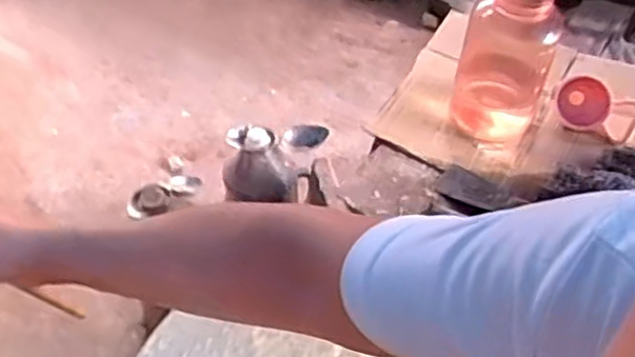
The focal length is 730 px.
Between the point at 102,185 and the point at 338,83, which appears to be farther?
the point at 338,83

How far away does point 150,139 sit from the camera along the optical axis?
195.6 cm

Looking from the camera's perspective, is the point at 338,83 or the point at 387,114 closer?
the point at 387,114

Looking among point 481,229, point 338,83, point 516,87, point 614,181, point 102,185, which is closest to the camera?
point 481,229

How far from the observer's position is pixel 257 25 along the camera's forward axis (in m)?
2.251

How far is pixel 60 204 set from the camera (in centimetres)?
184.1

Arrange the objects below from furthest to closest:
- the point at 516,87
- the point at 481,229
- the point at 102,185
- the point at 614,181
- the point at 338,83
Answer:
the point at 338,83
the point at 102,185
the point at 516,87
the point at 614,181
the point at 481,229

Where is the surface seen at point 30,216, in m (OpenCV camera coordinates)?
(-0.699, 0.092, 1.800)

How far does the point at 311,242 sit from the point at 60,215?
5.018 feet

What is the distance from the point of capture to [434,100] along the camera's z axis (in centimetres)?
99.1

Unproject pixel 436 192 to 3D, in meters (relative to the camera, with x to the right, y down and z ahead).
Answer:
(0.143, 0.016, 0.876)

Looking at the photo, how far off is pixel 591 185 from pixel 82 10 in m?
1.969

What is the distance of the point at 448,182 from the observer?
2.900 ft

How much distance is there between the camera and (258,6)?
234.1 cm

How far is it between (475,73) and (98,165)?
124.0 cm

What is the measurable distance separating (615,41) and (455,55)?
1287 millimetres

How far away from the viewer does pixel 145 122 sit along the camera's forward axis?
1989 mm

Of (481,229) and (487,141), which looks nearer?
(481,229)

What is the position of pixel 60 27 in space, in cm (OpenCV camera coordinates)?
(-78.8, -46.2, 225.8)

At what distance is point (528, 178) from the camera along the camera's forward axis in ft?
2.903

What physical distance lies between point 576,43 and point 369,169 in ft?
5.073

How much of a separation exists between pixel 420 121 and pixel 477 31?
0.138 meters

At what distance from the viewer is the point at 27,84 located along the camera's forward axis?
201.5 cm
